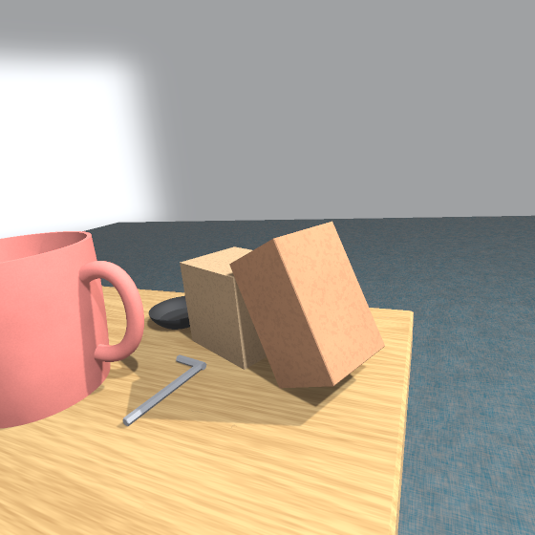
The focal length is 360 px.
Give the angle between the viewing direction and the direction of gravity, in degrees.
73 deg
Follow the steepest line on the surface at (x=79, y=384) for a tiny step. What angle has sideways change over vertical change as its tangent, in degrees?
8 deg
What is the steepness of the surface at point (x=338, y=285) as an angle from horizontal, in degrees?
64 deg
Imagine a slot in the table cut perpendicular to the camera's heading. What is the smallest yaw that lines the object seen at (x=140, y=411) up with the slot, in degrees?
58 deg
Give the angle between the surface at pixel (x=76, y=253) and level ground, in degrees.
90 deg
